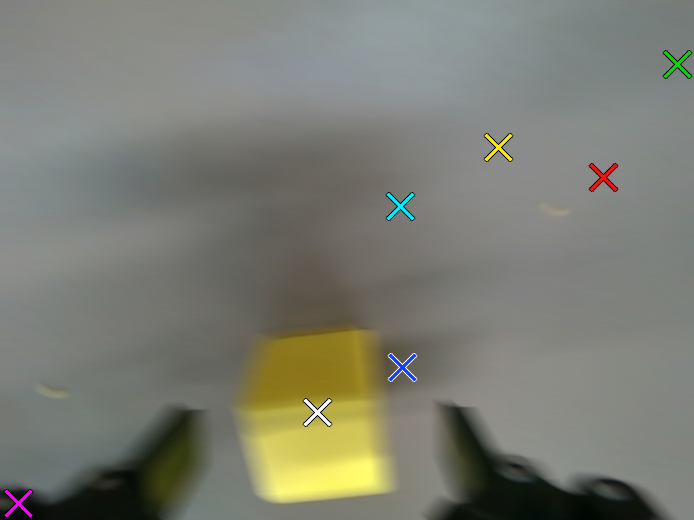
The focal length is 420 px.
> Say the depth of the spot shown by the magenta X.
9.5 centimeters.
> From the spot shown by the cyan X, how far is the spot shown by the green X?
11.5 centimeters.
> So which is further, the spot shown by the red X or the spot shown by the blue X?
The spot shown by the blue X.
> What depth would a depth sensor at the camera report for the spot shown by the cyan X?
17.5 centimeters.
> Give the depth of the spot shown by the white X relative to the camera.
15.5 centimeters.
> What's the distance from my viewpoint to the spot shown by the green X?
15.6 centimeters.
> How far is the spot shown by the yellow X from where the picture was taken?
16.7 centimeters.
